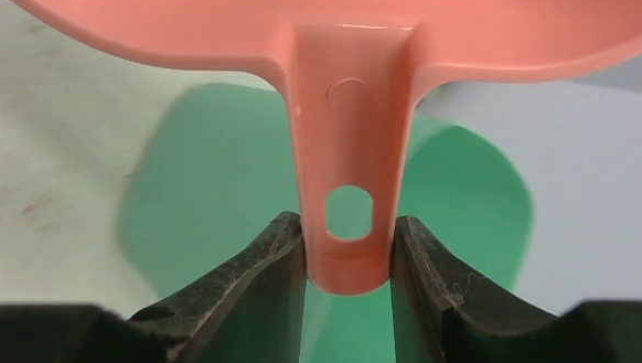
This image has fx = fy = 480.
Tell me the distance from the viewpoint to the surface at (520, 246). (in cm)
Approx. 37.2 cm
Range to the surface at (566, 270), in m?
Approx. 0.477 m
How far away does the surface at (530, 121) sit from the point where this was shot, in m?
Approx. 0.613 m
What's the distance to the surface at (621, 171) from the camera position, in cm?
Approx. 50.9 cm
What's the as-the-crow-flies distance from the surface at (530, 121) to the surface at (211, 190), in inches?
Approx. 18.1 in
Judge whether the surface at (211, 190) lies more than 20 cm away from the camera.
Yes
